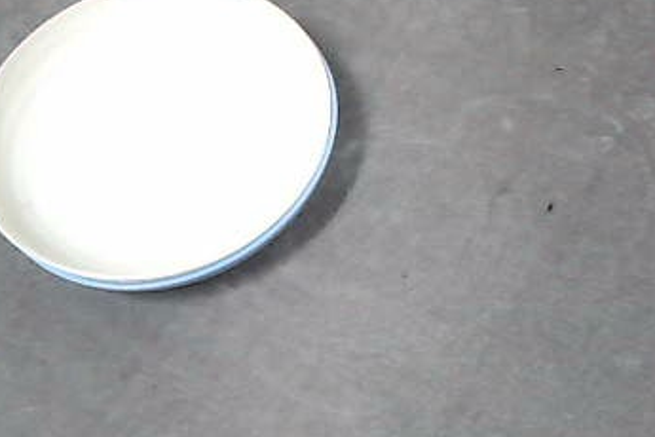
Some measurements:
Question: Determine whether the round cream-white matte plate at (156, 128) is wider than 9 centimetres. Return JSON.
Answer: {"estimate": true}

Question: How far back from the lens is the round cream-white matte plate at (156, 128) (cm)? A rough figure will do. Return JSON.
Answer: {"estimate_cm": 49}

